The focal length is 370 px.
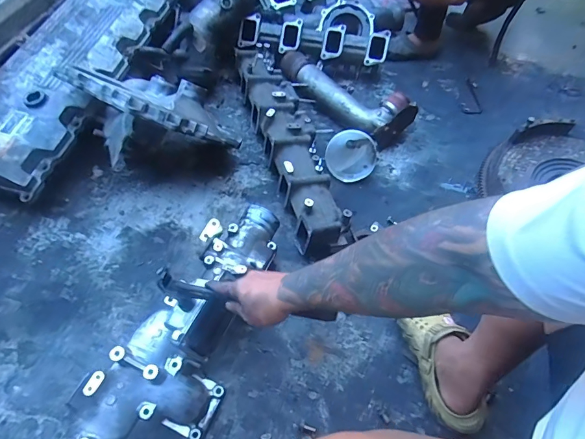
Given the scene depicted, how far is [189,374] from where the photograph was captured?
2.323ft

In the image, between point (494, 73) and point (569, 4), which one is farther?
point (569, 4)

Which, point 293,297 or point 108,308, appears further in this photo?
point 108,308

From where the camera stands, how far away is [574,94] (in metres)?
1.287

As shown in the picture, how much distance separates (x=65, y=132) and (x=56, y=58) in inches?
8.52

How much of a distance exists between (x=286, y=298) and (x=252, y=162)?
0.730 m

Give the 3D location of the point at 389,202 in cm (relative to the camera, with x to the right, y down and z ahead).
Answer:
(27.8, -4.7, 106.0)

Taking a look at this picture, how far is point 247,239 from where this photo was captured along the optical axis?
0.818 metres

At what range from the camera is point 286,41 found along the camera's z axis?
1289 millimetres

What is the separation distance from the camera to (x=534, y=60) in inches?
55.29

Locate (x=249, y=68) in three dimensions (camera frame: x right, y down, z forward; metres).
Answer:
(-0.137, -0.485, 1.203)

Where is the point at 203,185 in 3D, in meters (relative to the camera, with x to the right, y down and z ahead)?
(-0.259, -0.099, 1.097)

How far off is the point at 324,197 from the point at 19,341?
77.2 cm

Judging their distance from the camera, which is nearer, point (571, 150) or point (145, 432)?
point (145, 432)

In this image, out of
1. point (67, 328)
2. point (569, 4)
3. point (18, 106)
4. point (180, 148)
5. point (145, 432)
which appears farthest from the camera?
point (569, 4)

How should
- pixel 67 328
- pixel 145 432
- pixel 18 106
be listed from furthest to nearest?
pixel 18 106 > pixel 67 328 > pixel 145 432

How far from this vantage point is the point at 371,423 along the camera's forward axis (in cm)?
73.5

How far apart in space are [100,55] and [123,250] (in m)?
0.569

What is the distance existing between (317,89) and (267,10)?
398 millimetres

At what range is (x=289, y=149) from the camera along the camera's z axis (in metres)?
1.019

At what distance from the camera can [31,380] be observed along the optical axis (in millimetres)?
802

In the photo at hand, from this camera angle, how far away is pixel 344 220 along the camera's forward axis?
0.939 m

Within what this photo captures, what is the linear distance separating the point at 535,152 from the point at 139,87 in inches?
44.90
